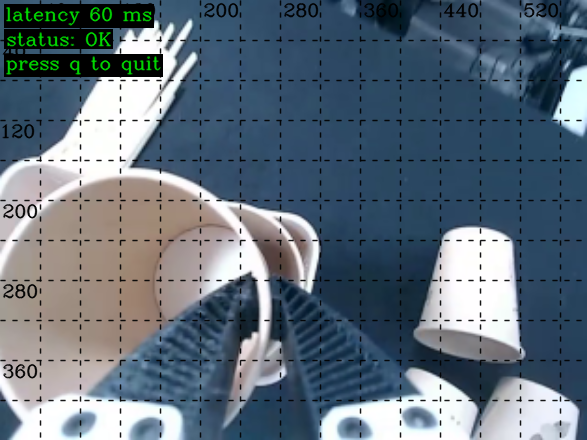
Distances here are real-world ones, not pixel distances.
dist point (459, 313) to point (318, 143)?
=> Roughly 7.6 inches.
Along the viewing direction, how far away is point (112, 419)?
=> Roughly 2.9 inches.
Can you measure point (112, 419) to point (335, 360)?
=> Roughly 1.8 inches.
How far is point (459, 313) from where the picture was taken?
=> Roughly 11.3 inches.
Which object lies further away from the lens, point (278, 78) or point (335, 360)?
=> Point (278, 78).
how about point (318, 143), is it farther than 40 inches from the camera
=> No.
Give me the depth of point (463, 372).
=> Roughly 13.6 inches.
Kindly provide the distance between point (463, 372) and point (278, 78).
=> Roughly 12.3 inches.
